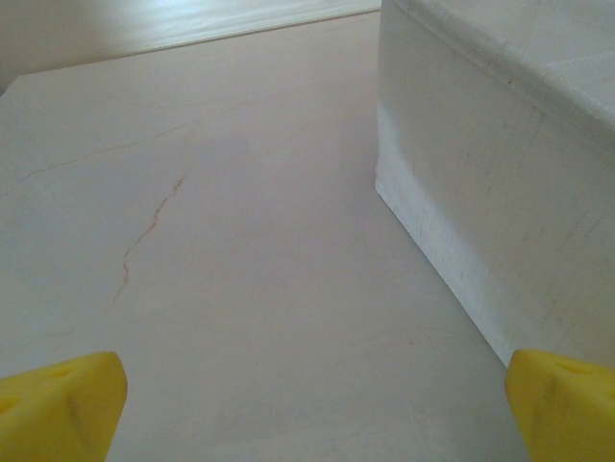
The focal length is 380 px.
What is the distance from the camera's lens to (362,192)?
22.4cm

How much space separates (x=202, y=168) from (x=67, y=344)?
5.20 inches

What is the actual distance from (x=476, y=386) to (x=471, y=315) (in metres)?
0.03

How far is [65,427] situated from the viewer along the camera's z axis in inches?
2.91

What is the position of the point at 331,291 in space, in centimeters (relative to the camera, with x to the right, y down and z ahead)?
(1.1, 2.9, 18.3)

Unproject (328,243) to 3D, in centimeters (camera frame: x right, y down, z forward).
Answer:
(1.1, 0.7, 20.2)

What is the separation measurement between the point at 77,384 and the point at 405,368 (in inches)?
4.70

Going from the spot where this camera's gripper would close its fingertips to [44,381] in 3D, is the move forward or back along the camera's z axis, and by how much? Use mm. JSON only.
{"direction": "back", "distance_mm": 18}

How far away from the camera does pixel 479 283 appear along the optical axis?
0.15m

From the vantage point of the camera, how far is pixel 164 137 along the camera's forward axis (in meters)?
0.29

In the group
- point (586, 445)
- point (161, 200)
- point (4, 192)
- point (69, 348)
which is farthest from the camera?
point (4, 192)

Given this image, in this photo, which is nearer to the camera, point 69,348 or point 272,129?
point 69,348

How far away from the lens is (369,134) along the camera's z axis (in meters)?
0.26

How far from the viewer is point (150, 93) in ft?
1.12

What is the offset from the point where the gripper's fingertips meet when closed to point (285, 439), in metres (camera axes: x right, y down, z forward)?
(-0.010, 0.044, 0.049)

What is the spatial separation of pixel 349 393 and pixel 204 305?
3.23 inches

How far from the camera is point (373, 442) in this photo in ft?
0.45

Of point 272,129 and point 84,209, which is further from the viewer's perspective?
point 272,129

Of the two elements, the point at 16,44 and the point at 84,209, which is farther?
the point at 16,44

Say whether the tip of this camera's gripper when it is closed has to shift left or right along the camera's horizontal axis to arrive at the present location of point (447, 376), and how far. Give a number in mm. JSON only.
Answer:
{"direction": "right", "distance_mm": 54}

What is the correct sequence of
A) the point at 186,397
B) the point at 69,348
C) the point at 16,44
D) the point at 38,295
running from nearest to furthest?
1. the point at 186,397
2. the point at 69,348
3. the point at 38,295
4. the point at 16,44

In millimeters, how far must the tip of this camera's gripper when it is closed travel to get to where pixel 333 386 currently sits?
67

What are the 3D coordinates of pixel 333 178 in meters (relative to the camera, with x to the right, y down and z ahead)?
(0.016, -0.032, 0.236)

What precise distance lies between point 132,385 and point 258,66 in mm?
289

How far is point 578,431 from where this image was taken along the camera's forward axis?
7.0 centimetres

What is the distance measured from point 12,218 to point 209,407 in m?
0.20

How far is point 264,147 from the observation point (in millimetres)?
266
